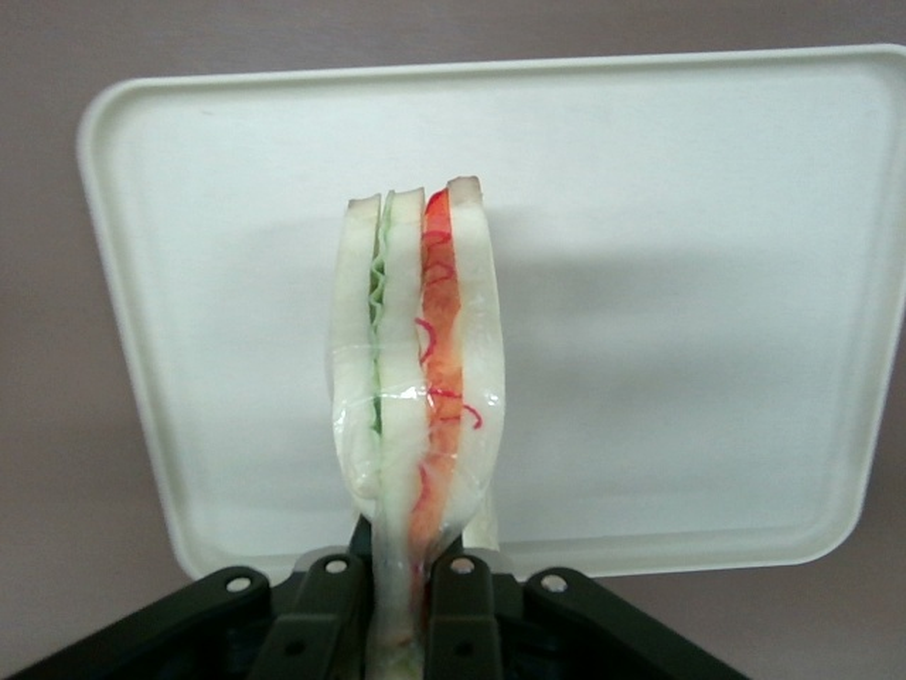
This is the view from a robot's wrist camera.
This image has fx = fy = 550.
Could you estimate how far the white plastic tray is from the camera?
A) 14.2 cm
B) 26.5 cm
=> B
